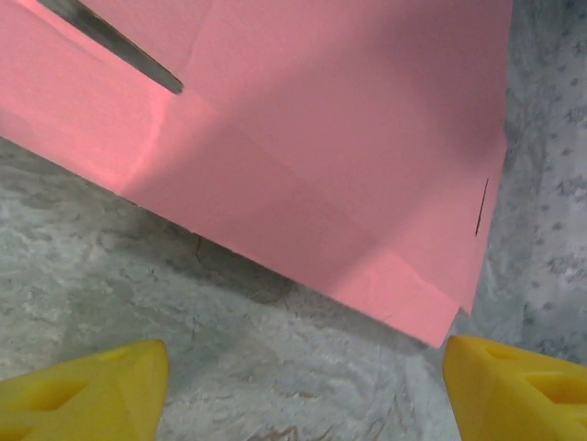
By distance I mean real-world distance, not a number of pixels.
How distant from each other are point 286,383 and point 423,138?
117 mm

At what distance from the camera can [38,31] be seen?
2.44 inches

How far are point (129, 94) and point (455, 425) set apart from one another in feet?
1.058

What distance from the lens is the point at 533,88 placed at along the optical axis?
1.314 ft

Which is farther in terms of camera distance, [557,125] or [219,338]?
[557,125]

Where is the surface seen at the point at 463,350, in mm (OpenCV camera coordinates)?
(38, 29, 81)

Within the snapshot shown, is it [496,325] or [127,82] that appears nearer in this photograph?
[127,82]

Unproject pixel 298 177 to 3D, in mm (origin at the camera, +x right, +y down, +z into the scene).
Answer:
(0, -13, 105)

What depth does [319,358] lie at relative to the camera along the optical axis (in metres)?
0.150

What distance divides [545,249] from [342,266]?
1.703 ft

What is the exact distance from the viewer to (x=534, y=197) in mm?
439

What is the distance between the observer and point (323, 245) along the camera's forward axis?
11.7cm

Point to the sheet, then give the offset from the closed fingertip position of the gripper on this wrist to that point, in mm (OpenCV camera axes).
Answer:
[303,138], offset (0, -59, 13)

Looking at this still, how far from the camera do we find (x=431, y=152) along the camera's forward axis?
0.547 ft

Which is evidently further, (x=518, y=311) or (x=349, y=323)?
(x=518, y=311)

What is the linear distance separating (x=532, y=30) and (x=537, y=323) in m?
0.375

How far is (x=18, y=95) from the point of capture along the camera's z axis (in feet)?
0.199

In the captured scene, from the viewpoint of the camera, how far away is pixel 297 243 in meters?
0.109
